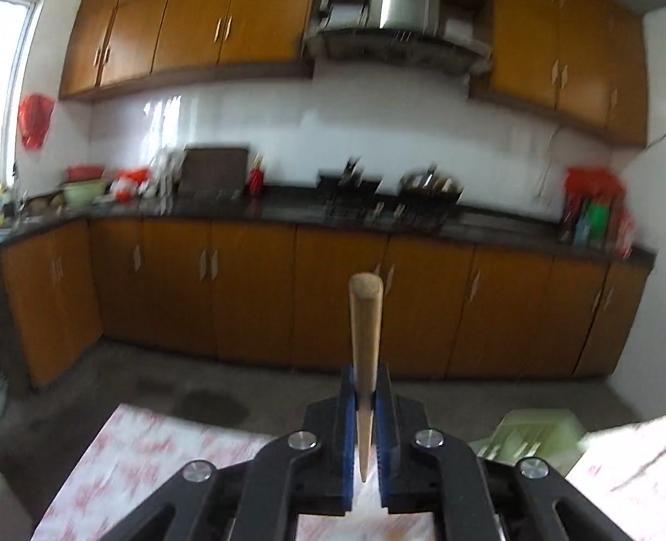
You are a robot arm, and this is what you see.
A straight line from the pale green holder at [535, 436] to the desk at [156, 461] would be 0.4 meters long.
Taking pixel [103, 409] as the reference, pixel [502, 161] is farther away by 0.6 meters.
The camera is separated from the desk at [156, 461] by 0.3 meters.
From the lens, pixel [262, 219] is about 1.3 meters away.
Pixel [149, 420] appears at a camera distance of 0.4 meters.
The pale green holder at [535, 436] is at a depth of 0.3 meters.
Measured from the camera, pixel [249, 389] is 1.4 meters away.
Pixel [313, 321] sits 1.4 meters from the camera.
